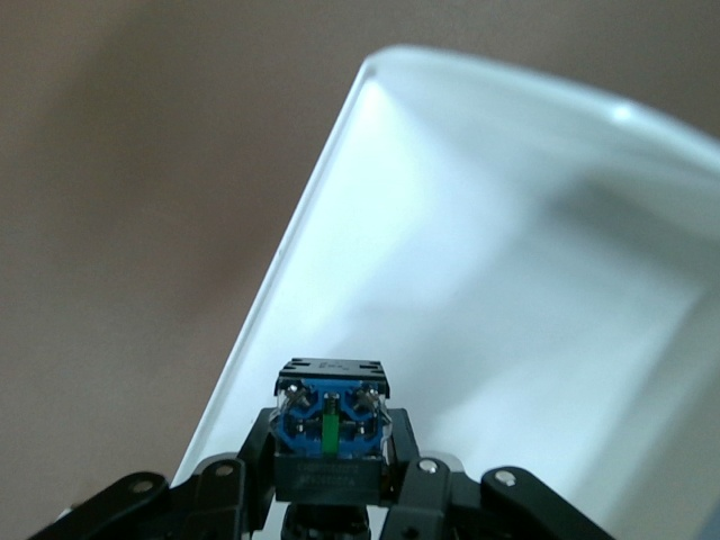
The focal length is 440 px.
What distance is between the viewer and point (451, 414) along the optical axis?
11.07 inches

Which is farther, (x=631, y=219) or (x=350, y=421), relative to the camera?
(x=631, y=219)

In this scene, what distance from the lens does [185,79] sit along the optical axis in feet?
1.207

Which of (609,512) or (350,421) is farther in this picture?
(609,512)

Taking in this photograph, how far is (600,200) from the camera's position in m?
0.273

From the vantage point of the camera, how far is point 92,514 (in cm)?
9.7

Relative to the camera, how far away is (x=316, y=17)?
36.1cm

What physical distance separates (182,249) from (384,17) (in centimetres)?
26.4

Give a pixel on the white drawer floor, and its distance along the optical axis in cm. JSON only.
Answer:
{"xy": [506, 258], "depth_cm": 28.9}

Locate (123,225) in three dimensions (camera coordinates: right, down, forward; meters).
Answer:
(-0.214, -0.041, 0.387)

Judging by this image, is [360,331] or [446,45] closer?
[360,331]

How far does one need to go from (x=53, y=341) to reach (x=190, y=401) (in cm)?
14.0

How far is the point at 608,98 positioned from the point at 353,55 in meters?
0.210

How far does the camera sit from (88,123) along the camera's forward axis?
0.375 meters

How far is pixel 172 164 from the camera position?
0.378m

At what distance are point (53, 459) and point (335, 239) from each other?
1.228ft

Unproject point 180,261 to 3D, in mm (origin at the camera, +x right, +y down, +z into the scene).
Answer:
(-164, -9, 390)

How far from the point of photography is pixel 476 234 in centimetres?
29.0
